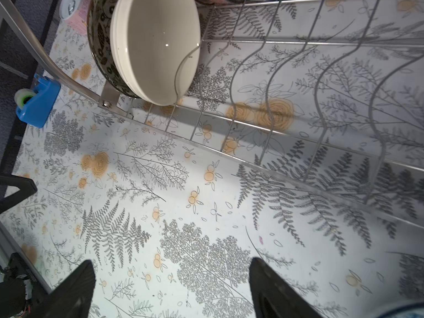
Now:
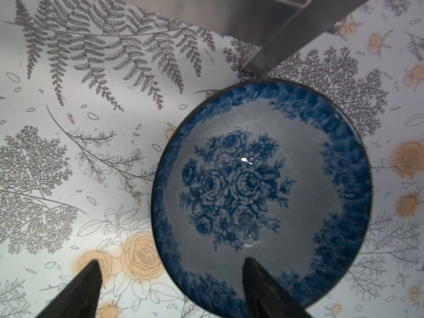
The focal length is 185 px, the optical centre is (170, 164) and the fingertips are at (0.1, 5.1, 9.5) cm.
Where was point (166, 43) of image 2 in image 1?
[354, 203]
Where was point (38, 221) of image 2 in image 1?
[225, 301]
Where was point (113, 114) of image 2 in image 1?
[295, 246]
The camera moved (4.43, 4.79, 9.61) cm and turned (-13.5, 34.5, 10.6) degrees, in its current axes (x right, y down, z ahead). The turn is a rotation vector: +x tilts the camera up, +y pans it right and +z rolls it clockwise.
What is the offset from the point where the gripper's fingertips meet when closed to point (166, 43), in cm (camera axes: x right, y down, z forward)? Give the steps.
In image 1: (354, 203)
Lens distortion: small, but non-square pixels can throw off triangulation
Estimated depth ~ 13.7 cm
Right of the camera ~ -0.3 cm
Down from the camera ~ -8.4 cm
From the fingertips = (right, down, depth) - fingertips = (-0.3, -8.4, 13.7) - (0.1, 5.1, 9.5) = (-0.4, -13.5, 4.2) cm
Between the fingers? no
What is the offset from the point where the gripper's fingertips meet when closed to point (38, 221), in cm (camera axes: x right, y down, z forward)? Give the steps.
In image 1: (225, 301)
Lens distortion: small
Without the rotation = (225, 301) rotated by (13.5, -34.5, -10.6) degrees = (128, 239)
Shift in x = 128 - 38 = 90 px
Pixels from centre = 128 - 170 = -42 px
Depth = (focal length * move right - pixels from centre * move ahead) / shift = (185 * 4.43 - (-42) * 9.61) / 90 = (819.55 - (-403.62)) / 90 = 1223.17 / 90 = 13.6 cm
Right of the camera ~ -9.7 cm
Down from the camera ~ 3.9 cm
From the fingertips = (right, down, depth) - fingertips = (-9.7, 3.9, 13.6) - (0.1, 5.1, 9.5) = (-9.8, -1.2, 4.1) cm
Between the fingers? no
